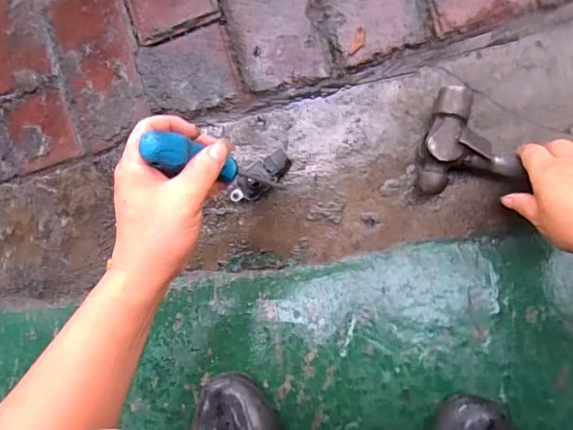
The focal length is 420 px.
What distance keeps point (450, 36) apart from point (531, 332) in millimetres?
350

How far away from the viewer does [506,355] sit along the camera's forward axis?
490 mm

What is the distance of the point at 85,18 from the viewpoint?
549mm

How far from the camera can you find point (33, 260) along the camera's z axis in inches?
22.93

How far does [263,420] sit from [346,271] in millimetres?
197

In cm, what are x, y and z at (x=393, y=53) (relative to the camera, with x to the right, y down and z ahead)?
(12.7, -19.3, 51.6)

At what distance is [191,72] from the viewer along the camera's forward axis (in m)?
0.55

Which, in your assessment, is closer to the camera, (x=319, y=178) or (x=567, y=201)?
(x=567, y=201)

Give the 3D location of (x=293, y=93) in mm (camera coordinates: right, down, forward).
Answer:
(8, -152, 531)

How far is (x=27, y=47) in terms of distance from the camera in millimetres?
567

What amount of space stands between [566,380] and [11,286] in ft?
2.33

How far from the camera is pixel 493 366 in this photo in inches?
19.27

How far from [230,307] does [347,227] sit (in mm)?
180

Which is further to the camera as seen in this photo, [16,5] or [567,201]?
[16,5]

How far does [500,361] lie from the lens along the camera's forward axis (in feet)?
1.61

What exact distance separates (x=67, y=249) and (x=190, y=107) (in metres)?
0.26

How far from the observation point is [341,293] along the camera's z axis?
1.717 feet

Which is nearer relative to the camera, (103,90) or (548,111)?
(548,111)

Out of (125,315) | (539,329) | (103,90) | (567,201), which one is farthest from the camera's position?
(103,90)

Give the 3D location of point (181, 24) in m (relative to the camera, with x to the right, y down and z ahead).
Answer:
(-0.137, -0.245, 0.541)

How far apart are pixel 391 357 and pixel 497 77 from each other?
0.35 m

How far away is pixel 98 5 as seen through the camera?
1.794 ft

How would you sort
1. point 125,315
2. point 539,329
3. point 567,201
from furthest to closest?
point 539,329, point 567,201, point 125,315
